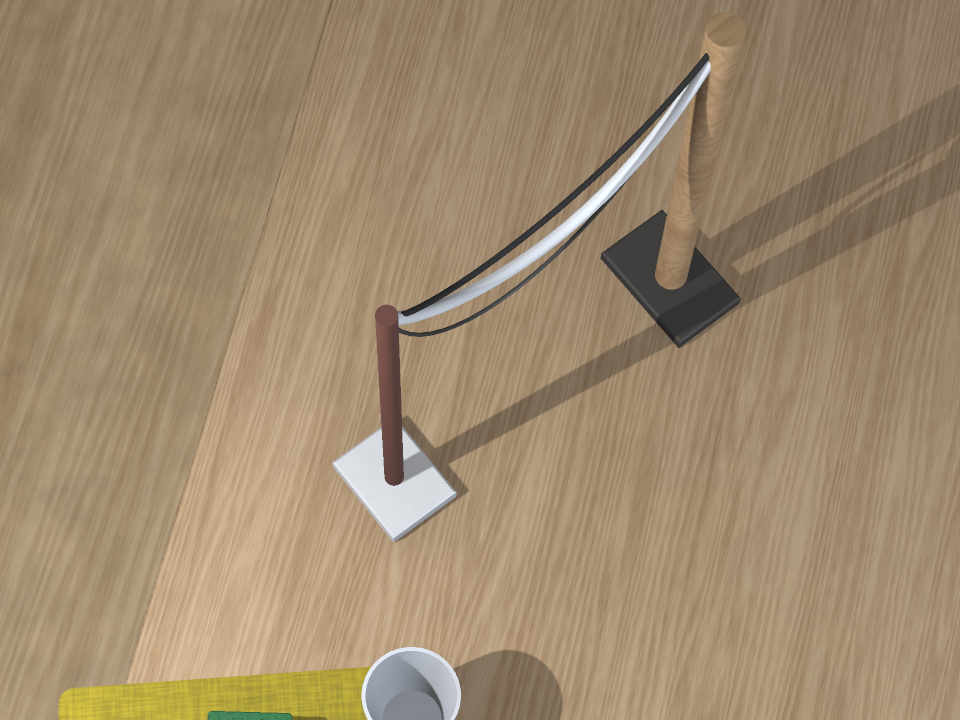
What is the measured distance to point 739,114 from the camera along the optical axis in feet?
7.077

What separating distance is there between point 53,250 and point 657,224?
1092 mm

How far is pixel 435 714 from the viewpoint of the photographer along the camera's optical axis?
1951 mm

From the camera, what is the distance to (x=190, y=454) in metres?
2.874

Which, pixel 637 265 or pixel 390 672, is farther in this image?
pixel 637 265

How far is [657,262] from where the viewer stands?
6.757 ft

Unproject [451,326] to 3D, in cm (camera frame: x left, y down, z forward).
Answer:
(2.1, -2.5, 180.6)

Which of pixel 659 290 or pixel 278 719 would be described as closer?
pixel 278 719

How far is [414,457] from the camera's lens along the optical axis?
6.625 ft

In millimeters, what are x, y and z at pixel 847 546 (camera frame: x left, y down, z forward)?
(-300, 152, 2013)

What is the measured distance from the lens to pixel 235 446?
203.6 cm

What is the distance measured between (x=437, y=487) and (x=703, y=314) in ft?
0.887

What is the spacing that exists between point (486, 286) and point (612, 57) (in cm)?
46.6

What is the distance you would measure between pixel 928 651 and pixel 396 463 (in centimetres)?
45.3

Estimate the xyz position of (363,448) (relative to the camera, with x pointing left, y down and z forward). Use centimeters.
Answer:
(9.5, 7.2, 202.1)

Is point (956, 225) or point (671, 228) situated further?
point (956, 225)

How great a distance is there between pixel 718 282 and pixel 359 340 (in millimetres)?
306

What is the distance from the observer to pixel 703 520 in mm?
2019

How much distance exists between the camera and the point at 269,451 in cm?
203.5

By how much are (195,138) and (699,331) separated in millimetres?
1118

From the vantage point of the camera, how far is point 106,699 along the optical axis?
6.412 feet
